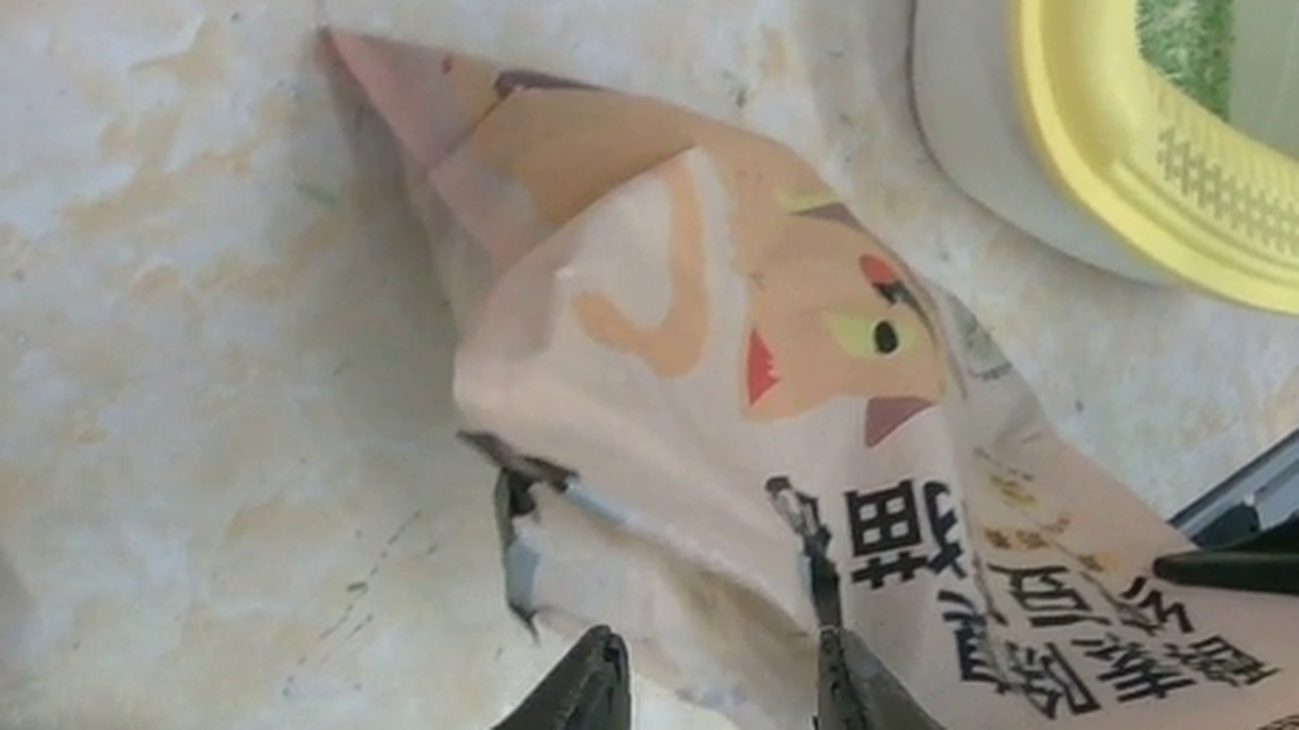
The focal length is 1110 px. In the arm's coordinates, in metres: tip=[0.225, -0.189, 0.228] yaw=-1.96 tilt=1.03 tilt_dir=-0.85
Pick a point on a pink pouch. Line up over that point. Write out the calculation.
Pink pouch: at (776, 439)
Where the gripper would land: (302, 586)
Error right in the picture ≈ 0.073 m
Error up in the picture ≈ 0.036 m
Picture right, in the arm's axes = (cos(yaw), sin(yaw)) = (cos(-1.96), sin(-1.96)) = (-0.379, -0.925)
Picture up, in the arm's axes = (-sin(yaw), cos(yaw)) = (0.925, -0.379)
Move = error right × picture right + error up × picture up = 0.073 × (-0.379, -0.925) + 0.036 × (0.925, -0.379) = (0.006, -0.081) m
Target = tip + move = (0.225, -0.189) + (0.006, -0.081) = (0.231, -0.270) m
Length of the move = √(0.006² + (-0.081)²) = 0.081 m
Lined up before the move (within 0.02 m)? 0.081 ≥ 0.02, so no
